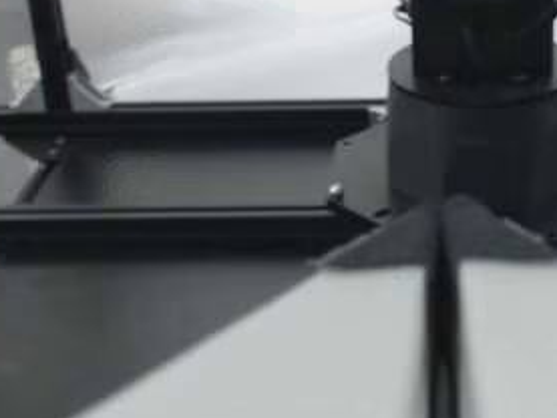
Of pixel x=77, y=183 and pixel x=375, y=7, which lies nearer to the camera? Return JSON. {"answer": "pixel x=77, y=183"}
Of pixel x=286, y=51 and pixel x=314, y=129, which has the smaller depth? Return JSON. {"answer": "pixel x=314, y=129"}
Is the distance from the camera to pixel x=248, y=256 greater than the distance to pixel x=272, y=19? Return JSON. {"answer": false}
In this picture, how far from the camera is pixel x=268, y=65, in cm? Round it. Return JSON. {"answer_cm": 99}
Taking depth into account, what's the distance between pixel x=375, y=7 and pixel x=248, y=256, in cm? Round it. Return JSON. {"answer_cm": 36}
